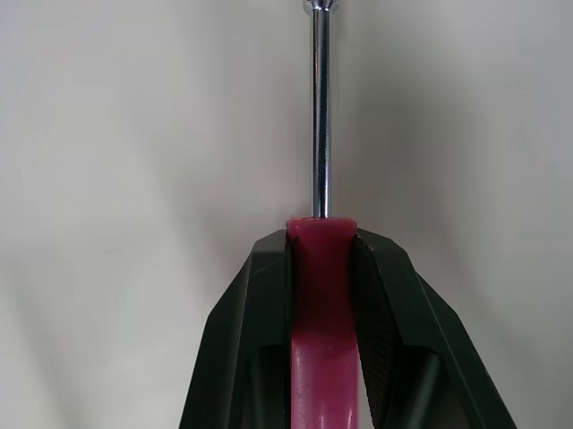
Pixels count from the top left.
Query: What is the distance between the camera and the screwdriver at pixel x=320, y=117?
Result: 9.5cm
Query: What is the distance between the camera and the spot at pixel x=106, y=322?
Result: 10.1cm
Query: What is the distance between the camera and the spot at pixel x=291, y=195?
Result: 10.5cm
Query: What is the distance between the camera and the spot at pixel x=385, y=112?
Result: 10.9cm
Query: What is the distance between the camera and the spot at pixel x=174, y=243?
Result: 10.4cm
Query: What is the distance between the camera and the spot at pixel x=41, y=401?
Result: 9.9cm
